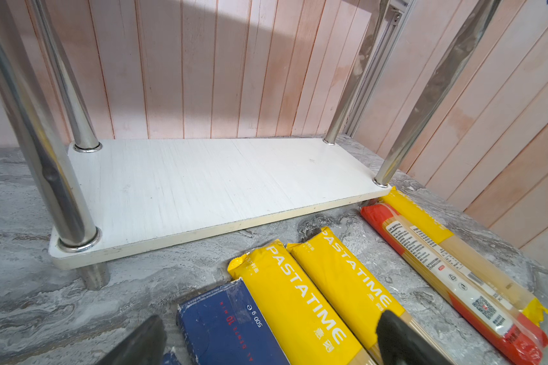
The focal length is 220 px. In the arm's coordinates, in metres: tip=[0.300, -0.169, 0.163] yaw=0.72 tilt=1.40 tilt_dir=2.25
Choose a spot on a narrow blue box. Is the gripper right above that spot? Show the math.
Narrow blue box: pixel (232, 344)
Where the gripper would land: below the image
Offset right in the image ≈ -0.009 m
Offset up in the image ≈ 0.037 m
Image right, in the arm's axes = (cos(yaw), sin(yaw)) = (cos(0.72), sin(0.72)) = (0.752, 0.659)
Image up, in the arm's axes = (-sin(yaw), cos(yaw)) = (-0.659, 0.752)
Move = offset right * image right + offset up * image up = -0.009 * (0.752, 0.659) + 0.037 * (-0.659, 0.752) = (-0.031, 0.022) m
Goal = tip + move = (0.300, -0.169) + (-0.031, 0.022) = (0.269, -0.147) m
Distance to move = sqrt((-0.031)^2 + 0.022^2) = 0.038 m
Lined up (within 0.02 m)? 0.038 >= 0.02, so no
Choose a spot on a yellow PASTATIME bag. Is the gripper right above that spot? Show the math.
Yellow PASTATIME bag: pixel (329, 359)
Where the gripper would land: below the image
Offset right in the image ≈ 0.085 m
Offset up in the image ≈ 0.036 m
Image right, in the arm's axes = (cos(yaw), sin(yaw)) = (cos(0.72), sin(0.72)) = (0.752, 0.659)
Image up, in the arm's axes = (-sin(yaw), cos(yaw)) = (-0.659, 0.752)
Move = offset right * image right + offset up * image up = 0.085 * (0.752, 0.659) + 0.036 * (-0.659, 0.752) = (0.040, 0.083) m
Goal = tip + move = (0.300, -0.169) + (0.040, 0.083) = (0.340, -0.086) m
Distance to move = sqrt(0.040^2 + 0.083^2) = 0.092 m
Lined up (within 0.02 m)? 0.092 >= 0.02, so no
